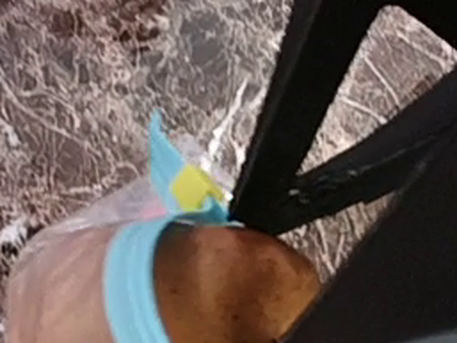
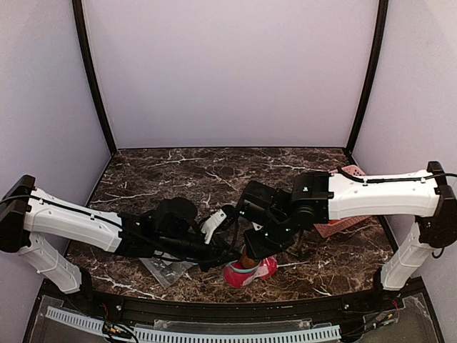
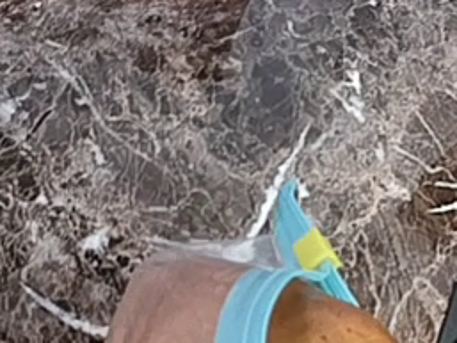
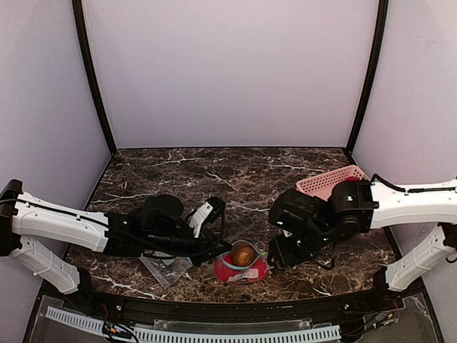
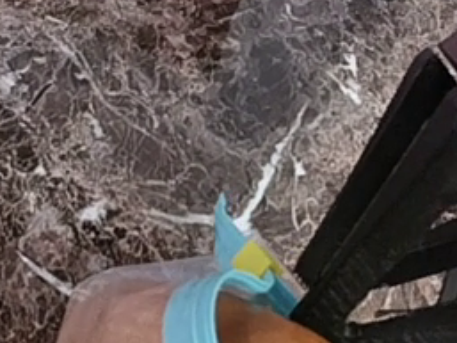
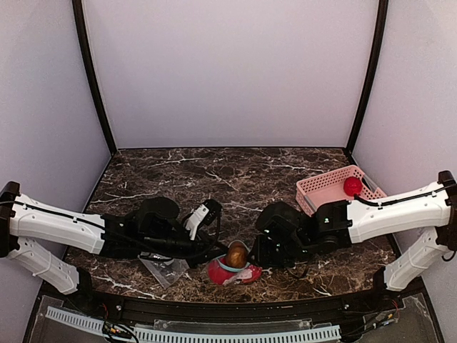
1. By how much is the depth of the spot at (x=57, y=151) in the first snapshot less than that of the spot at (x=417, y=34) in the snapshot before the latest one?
17.9 cm
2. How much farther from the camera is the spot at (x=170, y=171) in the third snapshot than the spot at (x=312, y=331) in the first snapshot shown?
21.4 cm
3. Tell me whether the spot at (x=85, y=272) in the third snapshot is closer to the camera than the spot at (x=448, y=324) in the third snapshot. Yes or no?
yes
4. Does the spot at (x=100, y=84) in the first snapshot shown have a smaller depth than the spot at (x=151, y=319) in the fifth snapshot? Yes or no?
no
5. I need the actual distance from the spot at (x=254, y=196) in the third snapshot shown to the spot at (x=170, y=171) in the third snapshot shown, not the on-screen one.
about 4.5 cm
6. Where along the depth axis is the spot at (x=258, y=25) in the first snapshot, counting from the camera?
about 34.4 cm
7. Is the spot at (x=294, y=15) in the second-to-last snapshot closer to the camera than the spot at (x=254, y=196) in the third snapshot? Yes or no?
no
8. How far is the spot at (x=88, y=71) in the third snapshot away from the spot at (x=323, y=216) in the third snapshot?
about 14.4 cm
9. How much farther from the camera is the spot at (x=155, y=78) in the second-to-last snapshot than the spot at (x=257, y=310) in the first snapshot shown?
20.5 cm
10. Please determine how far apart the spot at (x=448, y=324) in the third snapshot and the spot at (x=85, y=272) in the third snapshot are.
about 18.9 cm
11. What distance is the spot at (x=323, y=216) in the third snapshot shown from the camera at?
about 31.5 cm
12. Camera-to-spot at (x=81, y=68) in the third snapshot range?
about 31.2 cm
